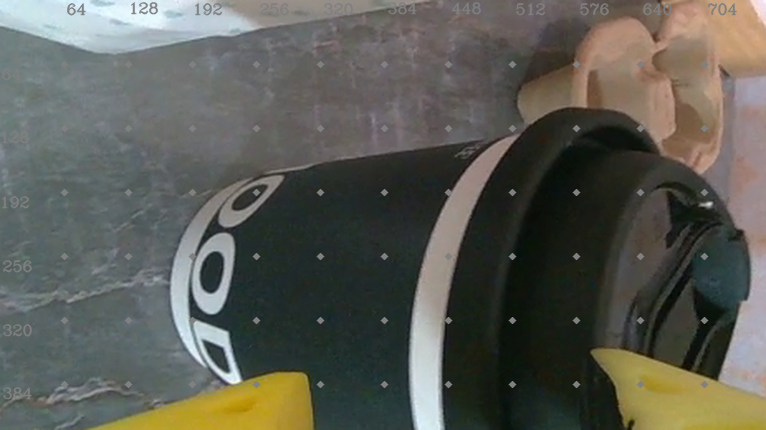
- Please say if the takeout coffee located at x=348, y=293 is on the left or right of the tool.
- Should be left.
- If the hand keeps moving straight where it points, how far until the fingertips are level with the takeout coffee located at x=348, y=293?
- Around 1.0 inches forward.
